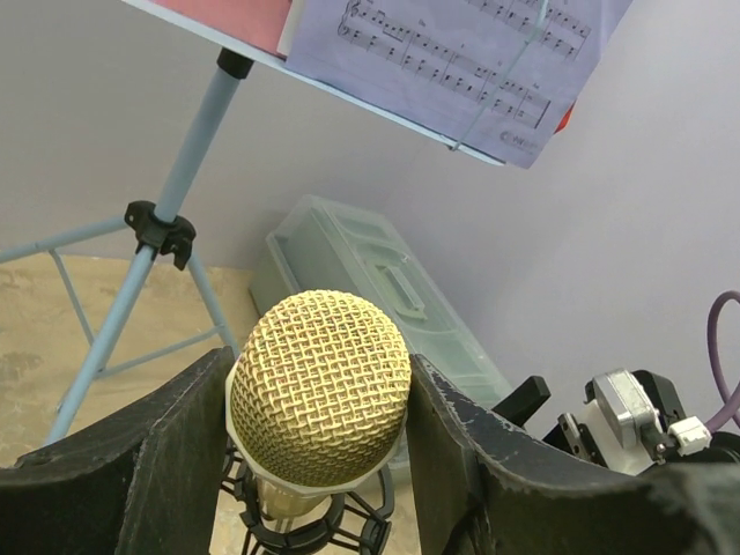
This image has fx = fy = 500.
Question: Is point (96, 202) nearer the camera than point (119, 471) is? True or false?
Answer: False

Question: Tell me if point (638, 176) is farther away than point (386, 392). True or false?
Answer: True

Question: Checking: how far is point (646, 402) from my camera right now? I need it in centimetres. Number only.
Answer: 33.8

Question: Say the depth of point (339, 80). I need it in centimetres. Number only.
Answer: 32.7

